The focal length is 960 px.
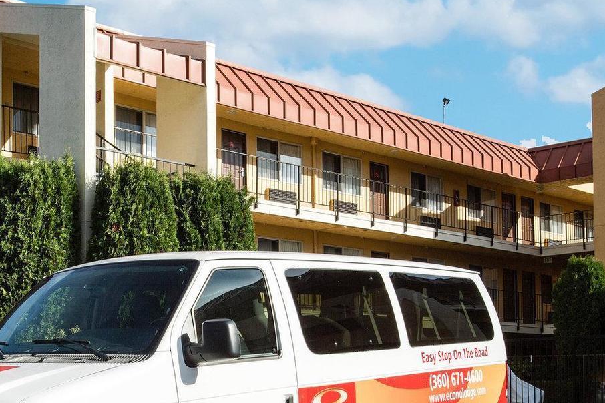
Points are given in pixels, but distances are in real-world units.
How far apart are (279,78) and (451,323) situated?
21.1 m

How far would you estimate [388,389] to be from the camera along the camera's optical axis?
24.9 feet

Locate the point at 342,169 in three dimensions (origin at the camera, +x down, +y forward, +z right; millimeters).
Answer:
(-1085, 32808, 1311)

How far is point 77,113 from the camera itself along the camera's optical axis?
63.4 ft

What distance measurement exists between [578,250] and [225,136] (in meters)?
17.2

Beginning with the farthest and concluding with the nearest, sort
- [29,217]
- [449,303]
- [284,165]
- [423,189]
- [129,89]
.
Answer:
[423,189], [284,165], [129,89], [29,217], [449,303]

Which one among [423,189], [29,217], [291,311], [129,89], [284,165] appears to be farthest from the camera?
[423,189]

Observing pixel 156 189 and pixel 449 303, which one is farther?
pixel 156 189

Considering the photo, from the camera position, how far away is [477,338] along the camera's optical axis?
9015 mm

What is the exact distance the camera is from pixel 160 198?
1906 cm

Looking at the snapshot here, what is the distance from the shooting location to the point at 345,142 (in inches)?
1265

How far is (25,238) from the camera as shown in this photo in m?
17.4

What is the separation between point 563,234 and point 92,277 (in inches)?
1474

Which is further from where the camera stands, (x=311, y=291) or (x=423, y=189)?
(x=423, y=189)

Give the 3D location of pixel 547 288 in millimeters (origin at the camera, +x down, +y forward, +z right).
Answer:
(3735, 41827, 10380)

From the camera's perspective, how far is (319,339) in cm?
703

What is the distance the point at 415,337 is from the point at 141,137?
1860cm

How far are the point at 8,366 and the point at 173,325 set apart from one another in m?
1.09

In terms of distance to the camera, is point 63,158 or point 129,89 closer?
point 63,158

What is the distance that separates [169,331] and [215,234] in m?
14.0

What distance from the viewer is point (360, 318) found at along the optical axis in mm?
7549

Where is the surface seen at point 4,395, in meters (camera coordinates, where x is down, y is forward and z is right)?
(1.08, 5.20, -1.66)

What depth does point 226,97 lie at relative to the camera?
85.4 feet
